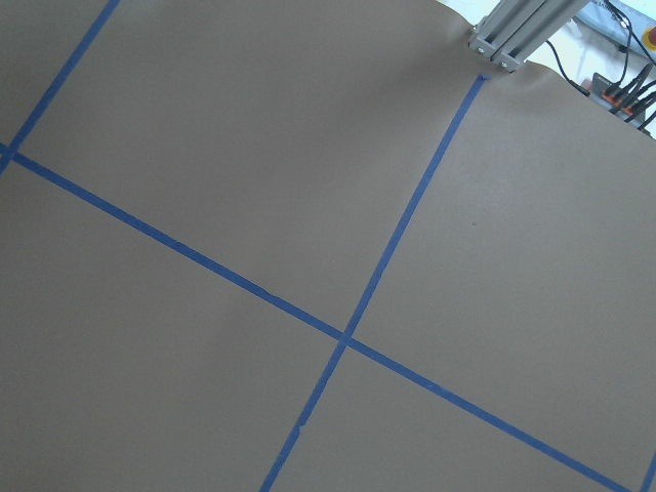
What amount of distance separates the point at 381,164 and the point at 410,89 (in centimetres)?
9.8

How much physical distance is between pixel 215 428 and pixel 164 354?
0.307ft

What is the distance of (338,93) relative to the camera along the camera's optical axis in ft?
1.795

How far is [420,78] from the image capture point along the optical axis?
0.562 metres

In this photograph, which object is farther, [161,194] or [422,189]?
[422,189]

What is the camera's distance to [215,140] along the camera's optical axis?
52.3cm

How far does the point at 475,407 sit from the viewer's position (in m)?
0.532

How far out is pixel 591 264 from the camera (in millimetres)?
569

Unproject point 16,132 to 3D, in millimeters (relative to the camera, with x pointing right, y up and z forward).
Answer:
(-324, 121, 494)

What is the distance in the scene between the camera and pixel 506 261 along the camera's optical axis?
0.555m

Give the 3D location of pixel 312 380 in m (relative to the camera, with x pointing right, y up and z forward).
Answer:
(-0.018, -0.141, 0.510)

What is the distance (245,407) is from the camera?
1.632 ft

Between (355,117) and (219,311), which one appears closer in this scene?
(219,311)

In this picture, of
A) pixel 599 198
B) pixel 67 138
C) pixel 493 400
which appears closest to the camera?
pixel 67 138

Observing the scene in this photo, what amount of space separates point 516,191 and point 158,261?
41.4cm

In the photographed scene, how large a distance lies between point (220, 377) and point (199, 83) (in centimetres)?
32.0

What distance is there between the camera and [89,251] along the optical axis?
49.2cm

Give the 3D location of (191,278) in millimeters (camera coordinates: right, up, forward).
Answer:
(-145, -31, 503)

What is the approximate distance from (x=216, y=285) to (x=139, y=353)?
102 mm

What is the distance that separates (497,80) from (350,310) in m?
0.327

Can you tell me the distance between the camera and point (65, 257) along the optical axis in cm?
48.8

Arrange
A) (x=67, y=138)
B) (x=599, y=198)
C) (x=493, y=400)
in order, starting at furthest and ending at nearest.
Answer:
(x=599, y=198), (x=493, y=400), (x=67, y=138)

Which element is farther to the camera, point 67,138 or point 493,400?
point 493,400
